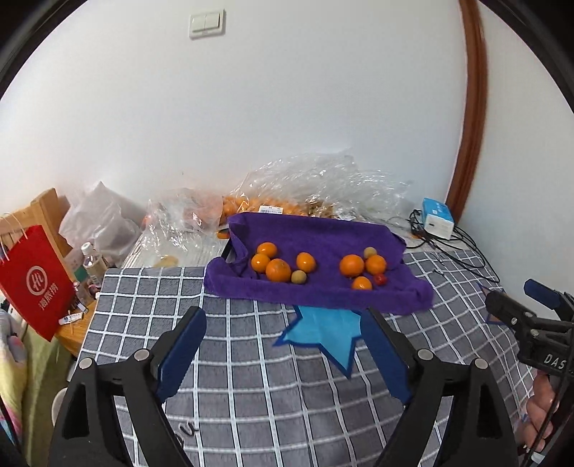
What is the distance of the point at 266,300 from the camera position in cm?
32.4

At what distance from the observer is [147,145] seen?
1.536 feet

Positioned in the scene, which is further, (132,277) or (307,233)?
(307,233)

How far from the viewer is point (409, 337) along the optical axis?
0.275 m

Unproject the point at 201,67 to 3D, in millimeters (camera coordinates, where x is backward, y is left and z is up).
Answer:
(-369, 196, 433)

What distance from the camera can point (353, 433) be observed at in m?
0.174

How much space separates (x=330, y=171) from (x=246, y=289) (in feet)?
1.231

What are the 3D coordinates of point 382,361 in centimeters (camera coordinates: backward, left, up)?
(-8.0, -4.3, -4.9)

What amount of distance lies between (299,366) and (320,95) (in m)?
0.560

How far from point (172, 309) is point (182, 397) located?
0.145 metres

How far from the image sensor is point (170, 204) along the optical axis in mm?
423

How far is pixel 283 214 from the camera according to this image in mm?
474

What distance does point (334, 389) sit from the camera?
220 mm

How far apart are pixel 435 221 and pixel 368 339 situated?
1.814ft

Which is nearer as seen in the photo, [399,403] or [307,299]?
[399,403]

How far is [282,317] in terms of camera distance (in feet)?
1.016

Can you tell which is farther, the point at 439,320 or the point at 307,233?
the point at 307,233
